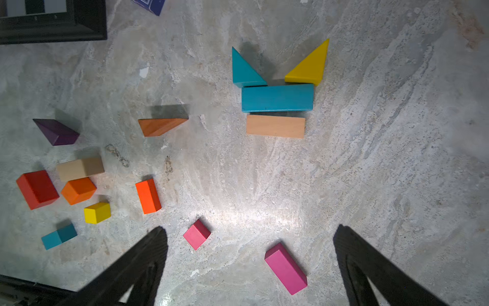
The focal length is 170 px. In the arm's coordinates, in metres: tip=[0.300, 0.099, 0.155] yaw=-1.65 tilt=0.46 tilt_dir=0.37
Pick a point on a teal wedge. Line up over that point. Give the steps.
Teal wedge: at (244, 70)
Going straight down, the gripper lands at: (271, 184)
Gap right in the picture: about -0.032 m
Gap up in the picture: about 0.136 m
Picture right, in the arm's axes = (cos(yaw), sin(yaw)) = (cos(-1.65), sin(-1.65)) = (-0.079, -0.997)
Picture up, in the arm's axes = (-sin(yaw), cos(yaw)) = (0.997, -0.079)
Move = gap right * picture right + gap up * picture up = -0.032 * (-0.079, -0.997) + 0.136 * (0.997, -0.079) = (0.138, 0.021) m
Goal = tip + move = (0.300, 0.099) + (0.138, 0.021) = (0.438, 0.120) m
Distance to move = sqrt(0.138^2 + 0.021^2) = 0.140 m
Lined up already (within 0.02 m)? 0.140 >= 0.02, so no
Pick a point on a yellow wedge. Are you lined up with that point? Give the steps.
Yellow wedge: at (308, 66)
Going straight down, the gripper lands at: (271, 184)
Gap right in the picture: about 0.042 m
Gap up in the picture: about 0.138 m
Picture right, in the arm's axes = (cos(yaw), sin(yaw)) = (cos(-1.65), sin(-1.65)) = (-0.079, -0.997)
Picture up, in the arm's axes = (-sin(yaw), cos(yaw)) = (0.997, -0.079)
Move = gap right * picture right + gap up * picture up = 0.042 * (-0.079, -0.997) + 0.138 * (0.997, -0.079) = (0.134, -0.053) m
Goal = tip + move = (0.300, 0.099) + (0.134, -0.053) = (0.434, 0.046) m
Distance to move = sqrt(0.134^2 + (-0.053)^2) = 0.144 m
Lined up (within 0.02 m)? 0.144 >= 0.02, so no
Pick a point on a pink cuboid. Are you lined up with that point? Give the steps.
Pink cuboid: at (285, 268)
Going straight down, the gripper lands at: (271, 184)
Gap right in the picture: about 0.023 m
Gap up in the picture: about -0.108 m
Picture right, in the arm's axes = (cos(yaw), sin(yaw)) = (cos(-1.65), sin(-1.65)) = (-0.079, -0.997)
Picture up, in the arm's axes = (-sin(yaw), cos(yaw)) = (0.997, -0.079)
Move = gap right * picture right + gap up * picture up = 0.023 * (-0.079, -0.997) + (-0.108) * (0.997, -0.079) = (-0.109, -0.014) m
Goal = tip + move = (0.300, 0.099) + (-0.109, -0.014) = (0.191, 0.085) m
Distance to move = sqrt((-0.109)^2 + (-0.014)^2) = 0.110 m
Lined up (within 0.02 m)? 0.110 >= 0.02, so no
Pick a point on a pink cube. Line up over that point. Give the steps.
Pink cube: at (197, 234)
Going straight down, the gripper lands at: (271, 184)
Gap right in the picture: about -0.110 m
Gap up in the picture: about -0.078 m
Picture right, in the arm's axes = (cos(yaw), sin(yaw)) = (cos(-1.65), sin(-1.65)) = (-0.079, -0.997)
Picture up, in the arm's axes = (-sin(yaw), cos(yaw)) = (0.997, -0.079)
Move = gap right * picture right + gap up * picture up = -0.110 * (-0.079, -0.997) + (-0.078) * (0.997, -0.079) = (-0.069, 0.116) m
Goal = tip + move = (0.300, 0.099) + (-0.069, 0.116) = (0.231, 0.215) m
Distance to move = sqrt((-0.069)^2 + 0.116^2) = 0.135 m
Lined up already (within 0.02 m)? 0.135 >= 0.02, so no
